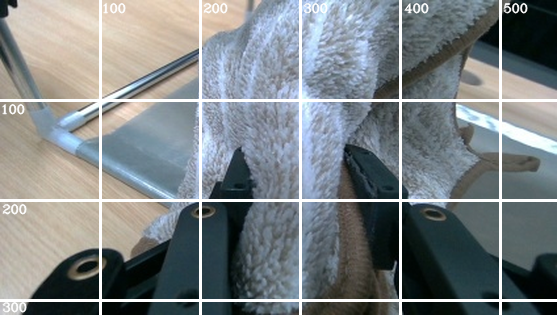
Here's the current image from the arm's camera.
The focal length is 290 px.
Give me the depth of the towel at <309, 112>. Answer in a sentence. In this image, the depth of the towel at <309, 112> is roughly 8 cm.
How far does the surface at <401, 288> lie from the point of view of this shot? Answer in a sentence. From the viewpoint of this photo, the surface at <401, 288> is 7 cm away.
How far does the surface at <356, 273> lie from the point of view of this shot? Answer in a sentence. The surface at <356, 273> sits 7 cm from the camera.
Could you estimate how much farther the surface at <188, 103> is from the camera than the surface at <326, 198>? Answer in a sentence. The depth of the surface at <188, 103> minus the depth of the surface at <326, 198> comes out to 17 cm.
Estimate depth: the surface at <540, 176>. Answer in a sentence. Along the camera's viewing axis, the surface at <540, 176> is 26 cm out.
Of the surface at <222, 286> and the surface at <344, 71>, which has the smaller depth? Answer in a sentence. When the surface at <222, 286> and the surface at <344, 71> are compared by distance to the camera, the closer is the surface at <222, 286>.
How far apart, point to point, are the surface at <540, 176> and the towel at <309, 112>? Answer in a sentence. The actual distance between the surface at <540, 176> and the towel at <309, 112> is close to 30 cm.
